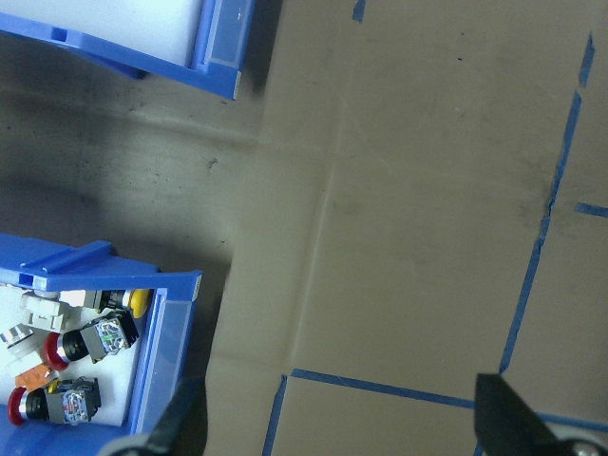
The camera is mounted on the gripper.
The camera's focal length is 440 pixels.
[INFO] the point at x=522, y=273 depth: 475 millimeters
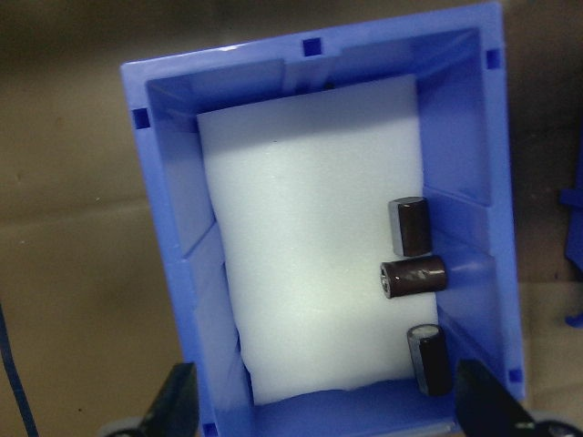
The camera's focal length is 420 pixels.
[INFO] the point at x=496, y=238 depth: 249 millimeters
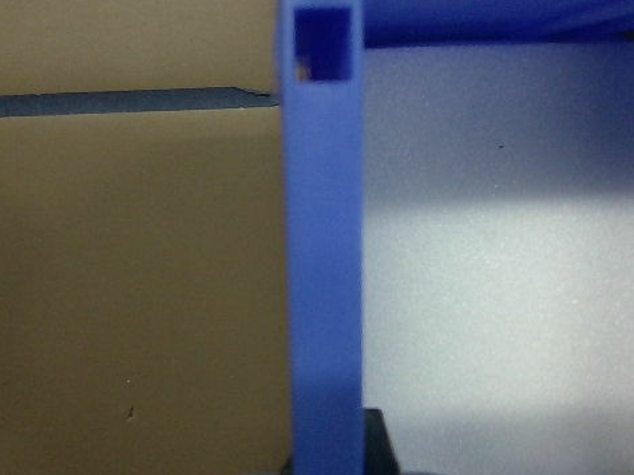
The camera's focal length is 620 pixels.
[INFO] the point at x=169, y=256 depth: 304 millimeters
